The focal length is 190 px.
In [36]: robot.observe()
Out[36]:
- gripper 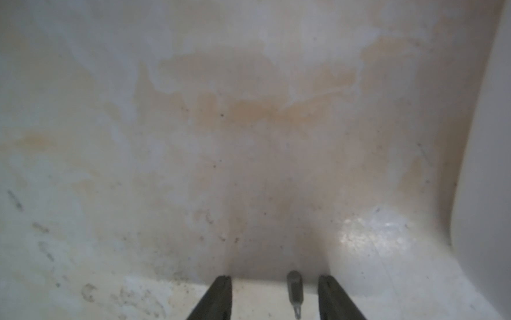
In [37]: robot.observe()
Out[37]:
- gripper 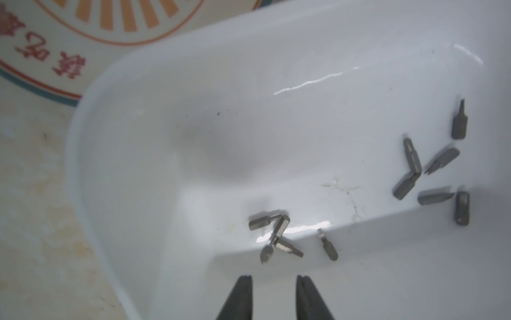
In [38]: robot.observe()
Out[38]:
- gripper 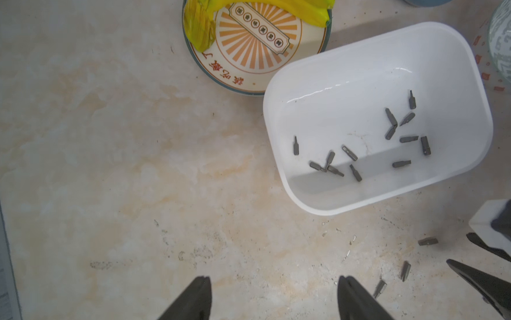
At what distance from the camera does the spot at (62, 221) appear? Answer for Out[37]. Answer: About 151 mm
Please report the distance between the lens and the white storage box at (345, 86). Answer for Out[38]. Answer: About 271 mm
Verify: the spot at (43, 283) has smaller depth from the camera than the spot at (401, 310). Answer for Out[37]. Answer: No
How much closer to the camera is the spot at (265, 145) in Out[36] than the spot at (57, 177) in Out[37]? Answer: 66 mm
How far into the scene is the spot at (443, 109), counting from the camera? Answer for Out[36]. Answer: About 65 mm
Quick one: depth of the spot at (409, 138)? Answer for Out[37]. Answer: About 127 mm
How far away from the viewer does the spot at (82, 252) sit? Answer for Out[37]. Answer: About 156 mm
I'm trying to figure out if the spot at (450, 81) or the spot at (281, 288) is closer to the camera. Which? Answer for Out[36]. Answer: The spot at (450, 81)
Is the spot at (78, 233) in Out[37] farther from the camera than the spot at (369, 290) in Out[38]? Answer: No
